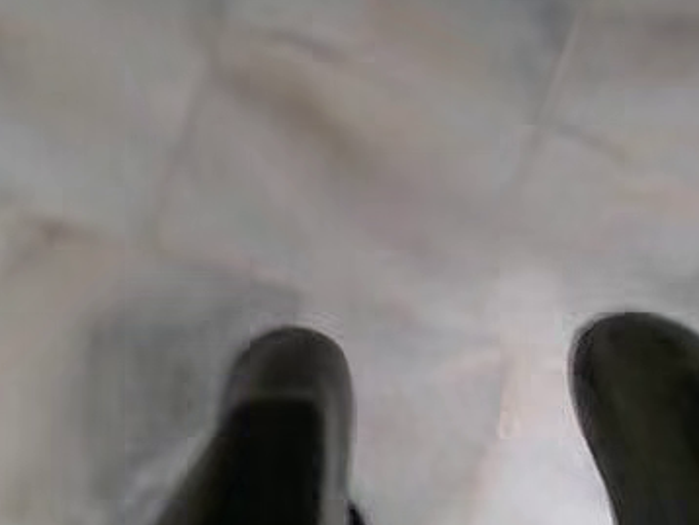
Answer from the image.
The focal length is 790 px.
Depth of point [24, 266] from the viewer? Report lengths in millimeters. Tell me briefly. Seen from the camera, point [24, 266] lies at a depth of 686mm.
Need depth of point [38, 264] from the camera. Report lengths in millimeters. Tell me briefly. From where the picture was taken, point [38, 264] is about 685mm away.
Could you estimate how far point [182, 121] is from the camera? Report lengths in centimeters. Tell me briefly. The camera sees point [182, 121] at a depth of 69.6cm.
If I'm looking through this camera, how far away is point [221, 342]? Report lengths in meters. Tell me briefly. Point [221, 342] is at a depth of 0.654m.
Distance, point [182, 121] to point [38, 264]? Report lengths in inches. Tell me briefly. distance from point [182, 121] to point [38, 264] is roughly 6.8in
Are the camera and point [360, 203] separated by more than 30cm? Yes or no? yes
